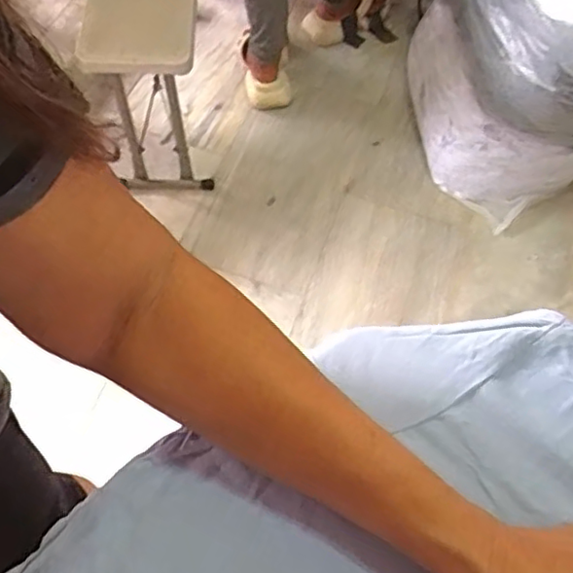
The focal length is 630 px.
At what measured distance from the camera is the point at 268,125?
5.145 feet

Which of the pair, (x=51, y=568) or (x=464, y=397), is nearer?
(x=51, y=568)

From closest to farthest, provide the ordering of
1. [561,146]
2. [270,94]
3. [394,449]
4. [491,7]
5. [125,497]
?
1. [394,449]
2. [125,497]
3. [491,7]
4. [561,146]
5. [270,94]

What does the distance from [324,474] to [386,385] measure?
88mm

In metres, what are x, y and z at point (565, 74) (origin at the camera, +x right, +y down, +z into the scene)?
(0.517, -0.393, 1.123)

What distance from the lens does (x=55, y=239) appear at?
0.26m

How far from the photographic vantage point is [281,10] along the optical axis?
1.33 m

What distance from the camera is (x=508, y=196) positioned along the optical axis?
1.43 metres

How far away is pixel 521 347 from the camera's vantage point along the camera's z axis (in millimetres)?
387

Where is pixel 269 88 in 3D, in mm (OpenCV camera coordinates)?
(-40, -504, 1590)

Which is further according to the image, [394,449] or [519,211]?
[519,211]

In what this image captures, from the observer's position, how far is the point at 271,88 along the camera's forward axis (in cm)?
158.9

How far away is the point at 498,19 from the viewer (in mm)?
1191

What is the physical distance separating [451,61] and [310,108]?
0.38m

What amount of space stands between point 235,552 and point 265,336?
11.3 centimetres

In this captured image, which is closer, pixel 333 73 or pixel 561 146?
pixel 561 146

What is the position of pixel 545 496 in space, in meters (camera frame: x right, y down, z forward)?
(0.140, 0.113, 0.335)

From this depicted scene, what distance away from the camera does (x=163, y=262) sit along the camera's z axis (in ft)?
1.03

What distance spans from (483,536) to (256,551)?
4.58 inches

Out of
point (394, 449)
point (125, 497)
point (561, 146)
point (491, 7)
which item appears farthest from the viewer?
point (561, 146)

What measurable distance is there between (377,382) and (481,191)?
3.798ft

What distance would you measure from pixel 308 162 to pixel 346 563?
1256 millimetres

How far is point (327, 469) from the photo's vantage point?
30.4cm
